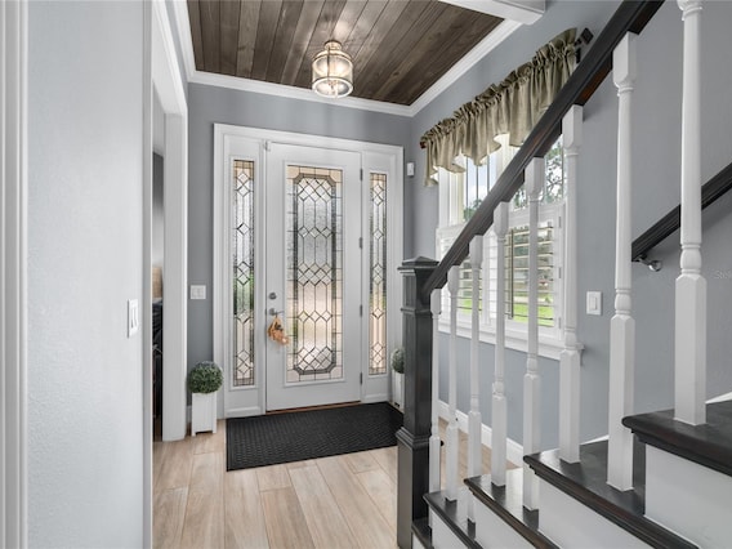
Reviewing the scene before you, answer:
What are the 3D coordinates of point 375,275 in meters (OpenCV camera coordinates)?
(0.08, 0.01, 3.66)

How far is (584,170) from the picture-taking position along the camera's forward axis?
214cm

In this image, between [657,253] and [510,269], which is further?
[510,269]

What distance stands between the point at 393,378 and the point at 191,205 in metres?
2.24

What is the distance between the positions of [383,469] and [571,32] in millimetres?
2593

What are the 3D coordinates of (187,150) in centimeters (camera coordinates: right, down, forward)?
(-134, -93, 292)

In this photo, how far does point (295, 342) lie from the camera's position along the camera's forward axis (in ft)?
11.1

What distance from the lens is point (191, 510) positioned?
1921 mm

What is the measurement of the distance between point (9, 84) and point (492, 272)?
2590 millimetres

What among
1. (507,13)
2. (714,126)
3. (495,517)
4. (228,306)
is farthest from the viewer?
(228,306)

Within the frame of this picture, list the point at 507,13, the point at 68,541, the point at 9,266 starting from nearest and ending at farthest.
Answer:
the point at 9,266, the point at 68,541, the point at 507,13

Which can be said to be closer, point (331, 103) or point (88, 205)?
point (88, 205)

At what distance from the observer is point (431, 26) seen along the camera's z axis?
2567 millimetres

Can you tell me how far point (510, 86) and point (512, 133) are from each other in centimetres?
29

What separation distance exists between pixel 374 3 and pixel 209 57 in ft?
4.21

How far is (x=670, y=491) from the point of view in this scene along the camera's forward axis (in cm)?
78

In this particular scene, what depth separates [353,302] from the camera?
356cm

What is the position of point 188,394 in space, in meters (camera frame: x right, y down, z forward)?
(-1.32, 0.90, 2.91)

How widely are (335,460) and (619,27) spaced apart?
2.44m

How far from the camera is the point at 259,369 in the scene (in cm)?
327

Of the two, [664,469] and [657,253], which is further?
[657,253]

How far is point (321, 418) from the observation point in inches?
126

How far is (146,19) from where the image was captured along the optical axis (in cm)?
141
